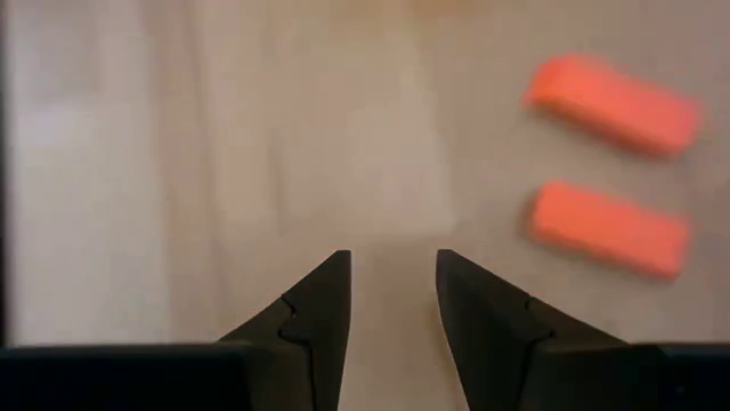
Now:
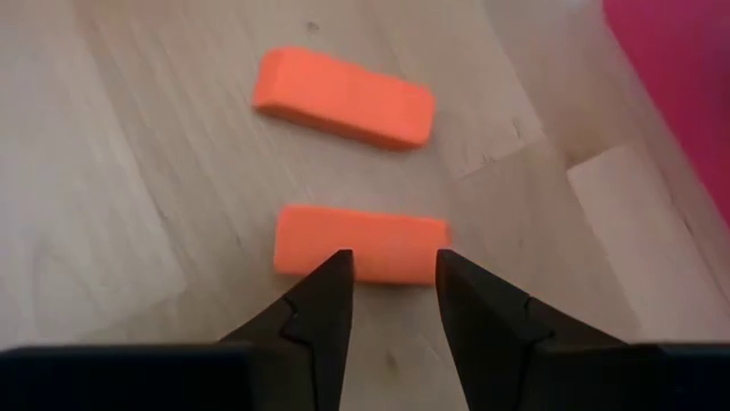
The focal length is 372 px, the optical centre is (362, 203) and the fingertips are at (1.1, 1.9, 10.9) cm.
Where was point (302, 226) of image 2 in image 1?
[562, 200]
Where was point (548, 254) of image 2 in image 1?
out of view
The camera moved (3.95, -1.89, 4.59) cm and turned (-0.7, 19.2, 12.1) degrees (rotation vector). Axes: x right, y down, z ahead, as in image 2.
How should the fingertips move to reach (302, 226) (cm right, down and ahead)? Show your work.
Same point in image 1: (562, 200)
Lens distortion: small
With the camera's turn undone = (562, 200) rotated by (0.7, -19.2, -12.1) degrees = (417, 171)
Parallax in x = 417 - 302 = 115 px
Pixels from centre = 417 - 362 = 55 px
Depth = (focal length * move right - pixels from centre * move ahead) / parallax = (372 * 3.95 - 55 * 4.59) / 115 = (1469.4 - 252.45) / 115 = 1216.95 / 115 = 10.6 cm
Right of the camera = (x - centre x) * depth / focal length = (302 - 362) * 10.6 / 372 = -1.7 cm
Down from the camera = (y - centre y) * depth / focal length = (226 - 203) * 10.6 / 372 = 0.7 cm
From the fingertips = (right, down, depth) - fingertips = (-1.7, 0.7, 10.6) - (1.1, 1.9, 10.9) = (-2.8, -1.2, -0.3) cm
Would closing now pinch that exact spot? maybe
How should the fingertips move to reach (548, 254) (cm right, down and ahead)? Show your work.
Same point in image 1: out of view, so can't triangulate
Depth: about 13.4 cm
Right of the camera = (x - centre x) * depth / focal length = (548 - 362) * 13.4 / 372 = 6.7 cm
Down from the camera = (y - centre y) * depth / focal length = (254 - 203) * 13.4 / 372 = 1.8 cm
From the fingertips = (right, down, depth) - fingertips = (6.7, 1.8, 13.4) - (1.1, 1.9, 10.9) = (5.6, -0.1, 2.5) cm
Would closing now pinch that exact spot? no
